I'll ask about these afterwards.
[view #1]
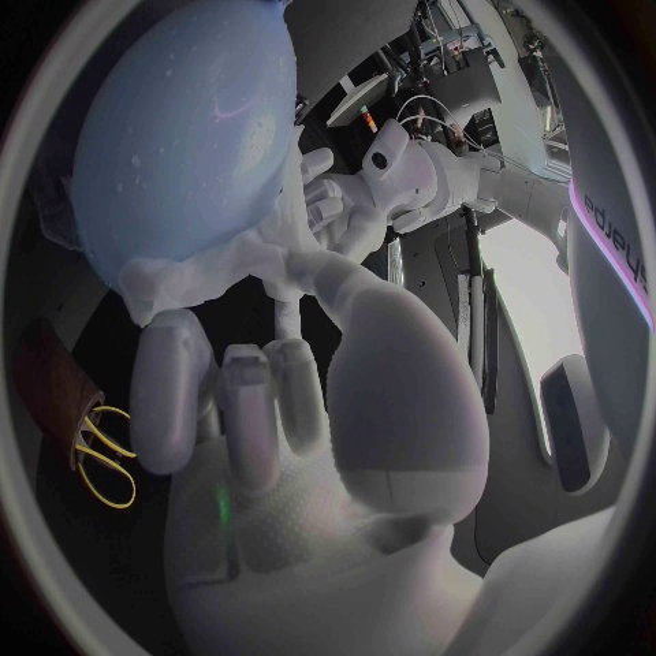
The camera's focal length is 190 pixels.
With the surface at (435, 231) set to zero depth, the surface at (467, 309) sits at -67 inches.
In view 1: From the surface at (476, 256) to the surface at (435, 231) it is 87 inches.
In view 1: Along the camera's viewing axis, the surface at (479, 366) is 17 inches out.
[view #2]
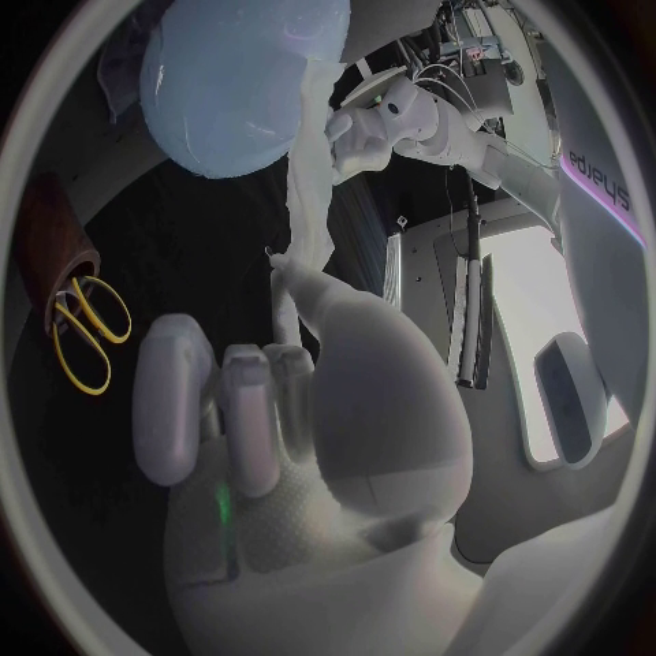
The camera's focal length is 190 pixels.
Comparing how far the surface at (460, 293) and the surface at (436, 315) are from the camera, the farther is the surface at (436, 315).
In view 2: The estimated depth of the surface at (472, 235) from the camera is 20 inches.
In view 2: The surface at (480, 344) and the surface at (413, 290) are 66 inches apart.
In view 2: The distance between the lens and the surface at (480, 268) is 19 inches.
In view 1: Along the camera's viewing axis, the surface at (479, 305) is 18 inches out.
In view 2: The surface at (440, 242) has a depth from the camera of 82 inches.
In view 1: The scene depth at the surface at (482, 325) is 18 inches.
